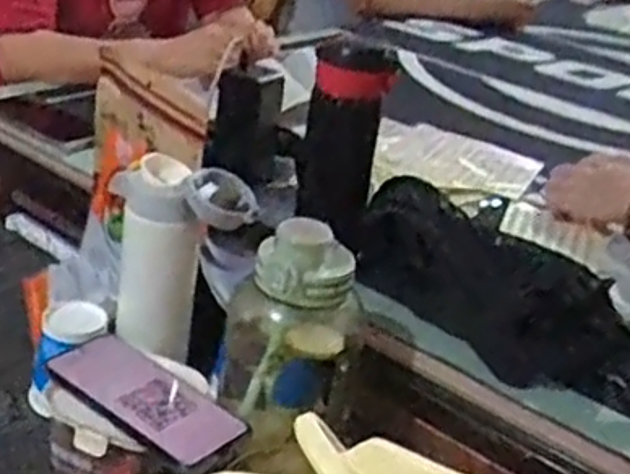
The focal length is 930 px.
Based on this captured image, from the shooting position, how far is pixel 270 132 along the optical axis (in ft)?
3.191

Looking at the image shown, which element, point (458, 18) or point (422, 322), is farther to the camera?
point (458, 18)

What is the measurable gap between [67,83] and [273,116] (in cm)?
39.5

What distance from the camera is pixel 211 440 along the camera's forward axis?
2.274ft

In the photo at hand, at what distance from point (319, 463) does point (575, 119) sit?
3.355 ft

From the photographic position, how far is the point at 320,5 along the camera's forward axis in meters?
2.184

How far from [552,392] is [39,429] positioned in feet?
1.364

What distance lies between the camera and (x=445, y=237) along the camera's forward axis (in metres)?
0.826

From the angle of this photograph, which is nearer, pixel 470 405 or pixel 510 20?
pixel 470 405

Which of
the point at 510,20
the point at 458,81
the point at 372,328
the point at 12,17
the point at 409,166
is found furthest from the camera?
the point at 510,20

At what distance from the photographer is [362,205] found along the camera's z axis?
857 mm

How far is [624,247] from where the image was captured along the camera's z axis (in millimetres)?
947

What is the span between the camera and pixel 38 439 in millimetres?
749

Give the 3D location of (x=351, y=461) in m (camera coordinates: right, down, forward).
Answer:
(0.022, 0.133, 0.553)

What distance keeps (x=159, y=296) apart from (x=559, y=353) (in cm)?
32.9

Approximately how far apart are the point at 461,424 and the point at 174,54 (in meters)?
0.659

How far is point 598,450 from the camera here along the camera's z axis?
2.294 feet

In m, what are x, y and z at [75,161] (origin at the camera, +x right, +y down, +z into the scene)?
(-0.275, -0.087, 1.060)

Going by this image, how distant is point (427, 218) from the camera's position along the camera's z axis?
32.75 inches

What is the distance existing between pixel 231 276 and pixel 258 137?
0.632 feet

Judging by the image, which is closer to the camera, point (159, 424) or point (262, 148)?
point (159, 424)

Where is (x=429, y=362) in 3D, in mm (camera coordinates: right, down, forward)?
(93, 103, 769)

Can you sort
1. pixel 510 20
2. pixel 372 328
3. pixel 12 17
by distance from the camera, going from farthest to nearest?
pixel 510 20 → pixel 12 17 → pixel 372 328
